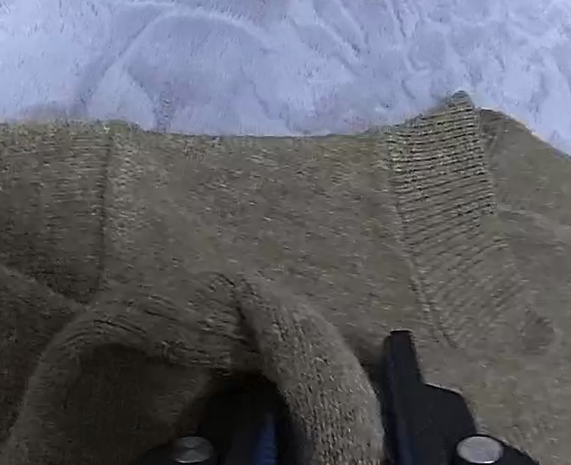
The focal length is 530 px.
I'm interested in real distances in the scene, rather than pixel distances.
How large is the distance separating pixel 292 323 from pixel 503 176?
3.37 inches

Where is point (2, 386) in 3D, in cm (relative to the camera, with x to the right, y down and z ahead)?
(-5.8, 3.1, 9.4)

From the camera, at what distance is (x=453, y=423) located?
0.293 ft

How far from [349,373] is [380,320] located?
0.038 meters

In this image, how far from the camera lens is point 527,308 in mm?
148

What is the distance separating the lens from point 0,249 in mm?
99

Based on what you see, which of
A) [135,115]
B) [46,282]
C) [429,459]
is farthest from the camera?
[135,115]

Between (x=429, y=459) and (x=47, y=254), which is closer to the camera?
(x=429, y=459)

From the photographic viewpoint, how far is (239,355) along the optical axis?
0.335ft

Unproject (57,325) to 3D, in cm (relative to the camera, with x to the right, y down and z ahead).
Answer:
(-4.7, 1.9, 10.0)

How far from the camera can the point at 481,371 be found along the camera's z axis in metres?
0.138

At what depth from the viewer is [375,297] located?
13.3 centimetres

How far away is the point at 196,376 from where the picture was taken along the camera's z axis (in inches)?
4.12

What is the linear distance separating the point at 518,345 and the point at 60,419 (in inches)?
4.95

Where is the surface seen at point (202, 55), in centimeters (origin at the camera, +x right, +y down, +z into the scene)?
(-2.2, -4.5, 13.0)

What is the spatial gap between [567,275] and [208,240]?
116 millimetres

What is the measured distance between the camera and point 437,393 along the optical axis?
98mm

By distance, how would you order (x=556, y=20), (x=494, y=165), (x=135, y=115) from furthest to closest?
(x=556, y=20) > (x=494, y=165) > (x=135, y=115)

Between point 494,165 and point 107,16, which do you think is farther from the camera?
point 494,165

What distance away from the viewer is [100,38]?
0.121 m

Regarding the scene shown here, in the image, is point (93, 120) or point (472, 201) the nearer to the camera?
point (93, 120)

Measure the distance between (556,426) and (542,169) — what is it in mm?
82
